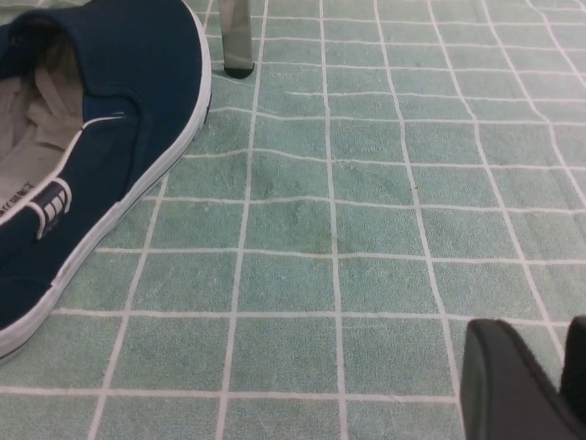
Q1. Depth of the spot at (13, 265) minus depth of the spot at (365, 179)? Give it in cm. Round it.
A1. Roughly -13 cm

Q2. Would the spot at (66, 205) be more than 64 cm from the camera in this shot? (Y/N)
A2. N

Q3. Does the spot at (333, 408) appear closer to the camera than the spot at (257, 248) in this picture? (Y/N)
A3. Y

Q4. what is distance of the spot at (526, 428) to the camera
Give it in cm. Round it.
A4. Roughly 8 cm

